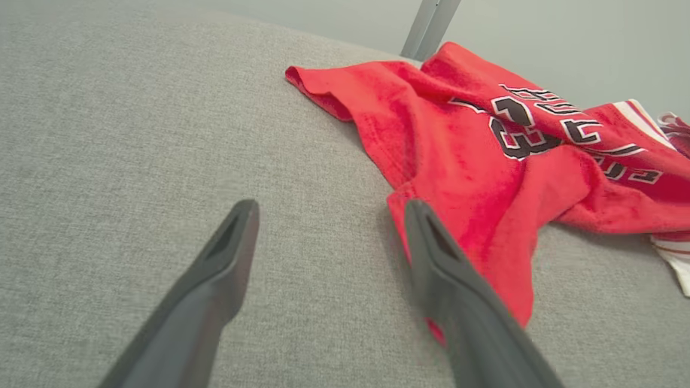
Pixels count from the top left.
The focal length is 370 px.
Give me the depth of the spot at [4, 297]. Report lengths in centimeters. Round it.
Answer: 15 centimeters or so.
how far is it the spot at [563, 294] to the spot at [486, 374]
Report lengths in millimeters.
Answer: It's about 225 millimeters.
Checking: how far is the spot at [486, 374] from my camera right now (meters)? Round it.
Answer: Estimated at 0.06 meters.
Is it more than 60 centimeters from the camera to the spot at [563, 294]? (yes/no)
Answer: no
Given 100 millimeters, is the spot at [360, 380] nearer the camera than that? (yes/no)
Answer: no
